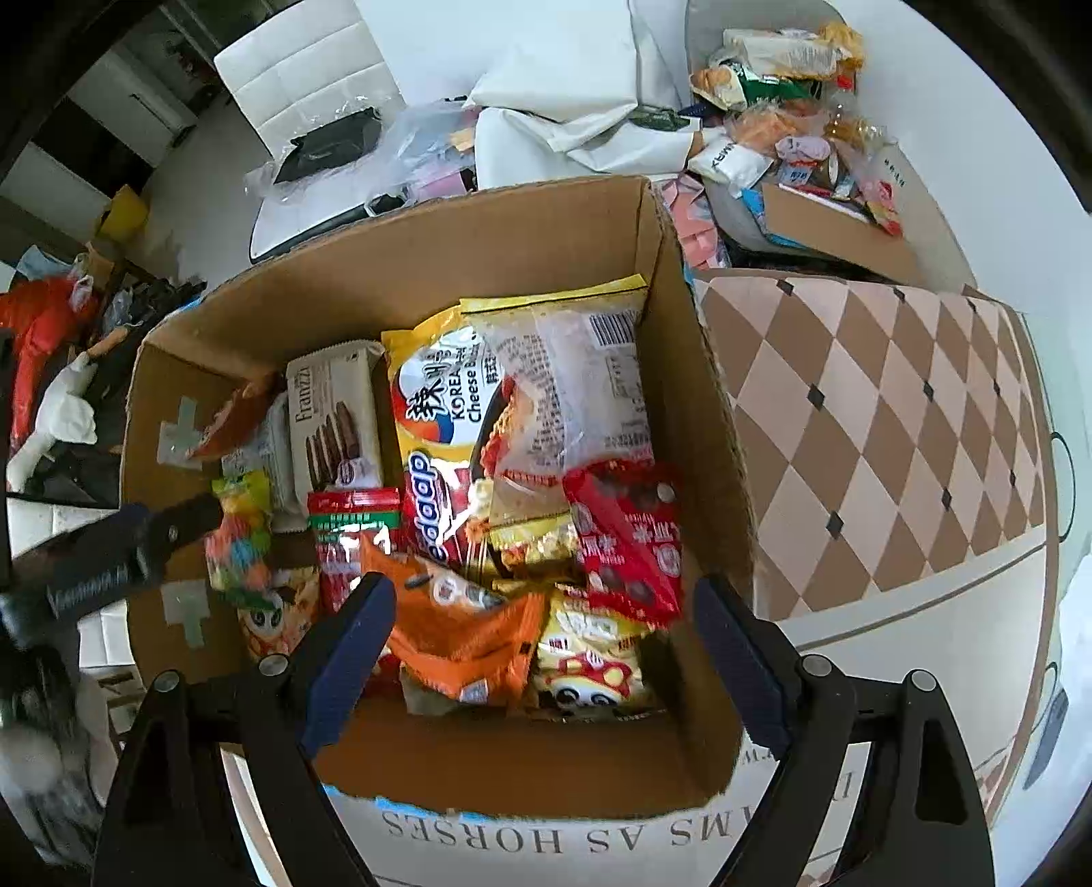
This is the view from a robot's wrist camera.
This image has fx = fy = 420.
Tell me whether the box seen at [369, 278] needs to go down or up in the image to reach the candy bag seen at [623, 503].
Down.

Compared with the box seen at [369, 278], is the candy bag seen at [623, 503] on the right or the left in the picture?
Right.

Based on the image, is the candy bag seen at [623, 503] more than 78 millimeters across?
No.

